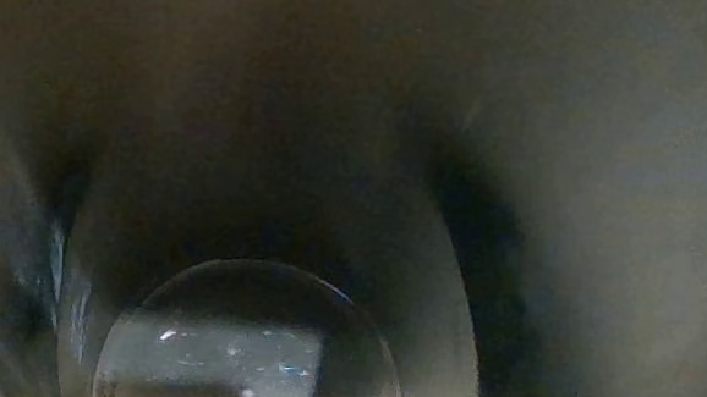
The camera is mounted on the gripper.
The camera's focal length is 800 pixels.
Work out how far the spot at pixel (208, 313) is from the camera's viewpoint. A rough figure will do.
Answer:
It's roughly 12 cm from the lens.
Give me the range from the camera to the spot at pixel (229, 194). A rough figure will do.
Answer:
11 cm, roughly.
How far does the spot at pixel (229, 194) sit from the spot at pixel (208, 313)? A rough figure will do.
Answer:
About 2 cm apart.
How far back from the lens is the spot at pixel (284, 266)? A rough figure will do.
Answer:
About 13 cm.
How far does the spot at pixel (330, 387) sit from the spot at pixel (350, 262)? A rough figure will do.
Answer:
Around 2 cm, point to point.
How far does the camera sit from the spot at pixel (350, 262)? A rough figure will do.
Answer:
12 cm or so.
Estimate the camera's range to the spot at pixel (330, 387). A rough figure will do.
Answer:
Depth: 12 cm.
